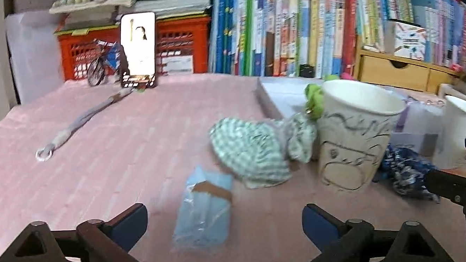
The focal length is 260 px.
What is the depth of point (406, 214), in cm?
19.0
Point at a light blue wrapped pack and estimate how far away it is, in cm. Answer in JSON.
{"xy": [203, 211], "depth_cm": 18.6}
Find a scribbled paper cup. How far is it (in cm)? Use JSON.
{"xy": [355, 136], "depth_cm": 18.6}
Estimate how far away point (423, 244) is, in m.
0.067
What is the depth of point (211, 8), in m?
0.538
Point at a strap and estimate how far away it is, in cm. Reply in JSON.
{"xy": [82, 119], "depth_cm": 34.8}
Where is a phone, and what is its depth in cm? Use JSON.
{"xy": [138, 50], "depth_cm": 49.8}
